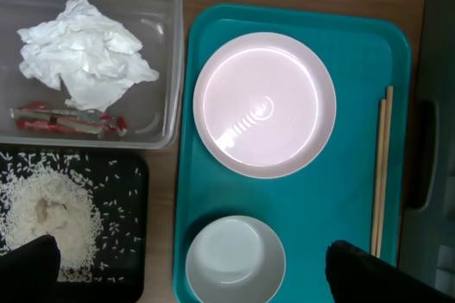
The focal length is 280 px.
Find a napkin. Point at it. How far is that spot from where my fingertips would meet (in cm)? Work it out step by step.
Where the fingertips would meet: at (191, 252), depth ≈ 9.5 cm
Napkin: at (81, 53), depth ≈ 32.6 cm
Forward = object depth - fingertip depth = 32.6 - 9.5 = 23.1 cm
Right of the fingertips ≈ -13.0 cm
Down from the fingertips ≈ -15.0 cm
Total distance = √(forward² + right² + down²) = √(23.1² + (-13.0)² + (-15.0)²) = 30.5 cm
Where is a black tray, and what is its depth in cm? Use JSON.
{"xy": [132, 255], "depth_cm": 36.9}
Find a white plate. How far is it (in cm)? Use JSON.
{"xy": [264, 102], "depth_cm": 37.7}
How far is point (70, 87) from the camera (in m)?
0.325
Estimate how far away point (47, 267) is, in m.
0.088
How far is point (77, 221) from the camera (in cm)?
35.9
